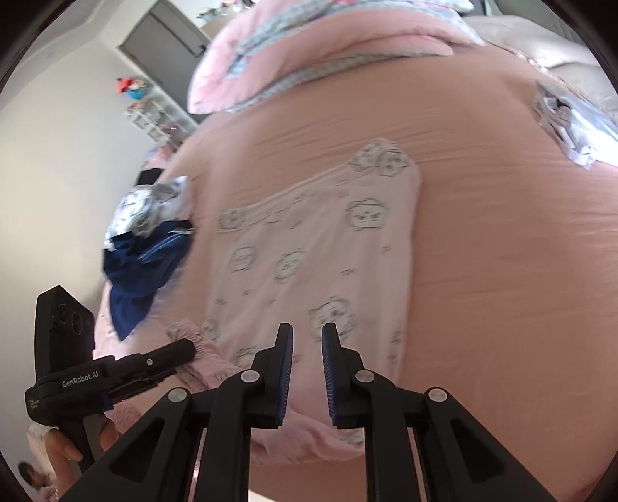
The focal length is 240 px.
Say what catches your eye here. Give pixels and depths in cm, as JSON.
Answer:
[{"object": "crumpled navy garment", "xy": [143, 267], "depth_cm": 35.0}, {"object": "pink bedsheet", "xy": [483, 270], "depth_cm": 14.4}]

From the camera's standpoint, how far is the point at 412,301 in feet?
0.541

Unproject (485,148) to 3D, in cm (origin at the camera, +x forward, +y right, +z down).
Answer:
(18.1, 19.5, -13.1)

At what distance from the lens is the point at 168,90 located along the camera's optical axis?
1.624 m

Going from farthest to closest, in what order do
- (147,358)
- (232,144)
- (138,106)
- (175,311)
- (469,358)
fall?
(138,106) → (232,144) → (175,311) → (147,358) → (469,358)

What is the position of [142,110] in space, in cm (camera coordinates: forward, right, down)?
(147.4, -155.7, -149.9)

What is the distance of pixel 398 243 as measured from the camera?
19.2 cm

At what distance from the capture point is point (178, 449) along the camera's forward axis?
4.5 cm

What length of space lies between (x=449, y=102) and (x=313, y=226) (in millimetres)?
282

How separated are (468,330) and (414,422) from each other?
10.4 centimetres

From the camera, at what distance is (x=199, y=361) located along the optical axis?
0.178 m

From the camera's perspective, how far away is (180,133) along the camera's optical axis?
6.040 feet

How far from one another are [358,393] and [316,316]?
127 mm

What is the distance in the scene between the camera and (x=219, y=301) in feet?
0.900

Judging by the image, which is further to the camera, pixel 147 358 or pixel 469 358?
pixel 147 358

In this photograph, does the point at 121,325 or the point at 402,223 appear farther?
the point at 121,325

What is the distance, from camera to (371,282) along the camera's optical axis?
0.189m

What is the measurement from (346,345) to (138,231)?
0.450m
